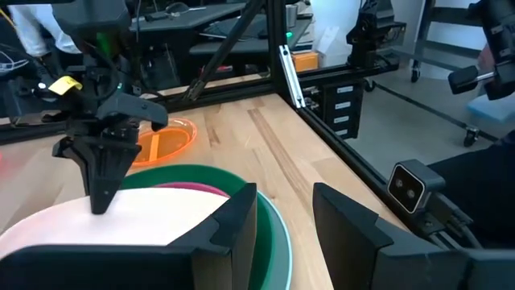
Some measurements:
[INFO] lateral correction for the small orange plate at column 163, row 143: left: 0.189 meters
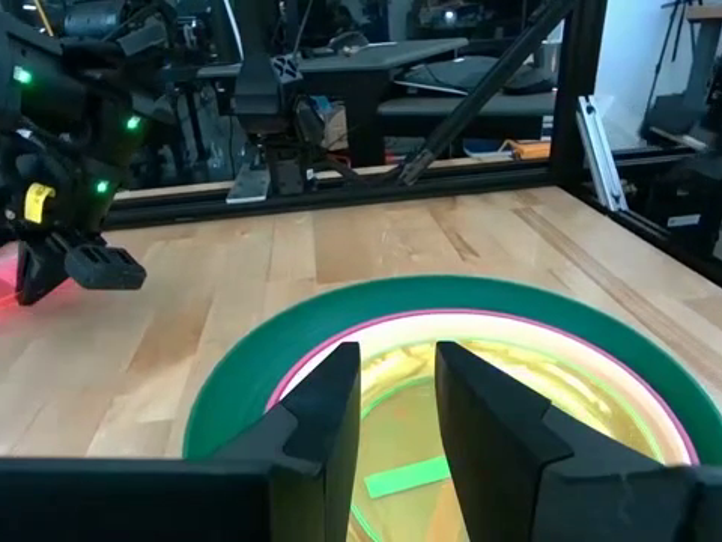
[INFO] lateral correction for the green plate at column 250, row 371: left: 0.068 meters
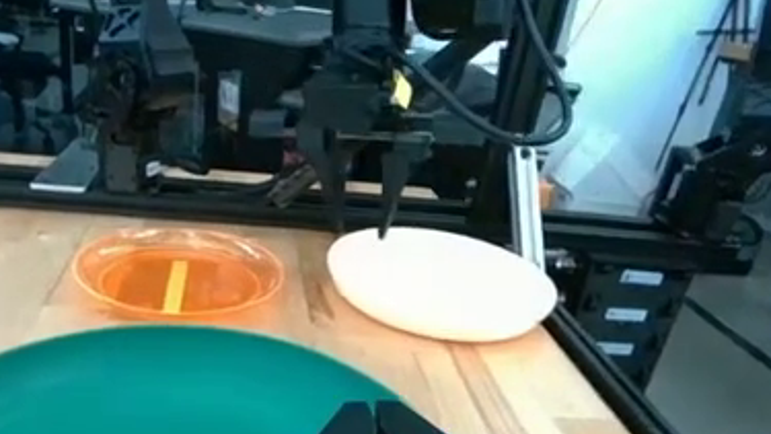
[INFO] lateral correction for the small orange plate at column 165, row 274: left: 0.122 meters
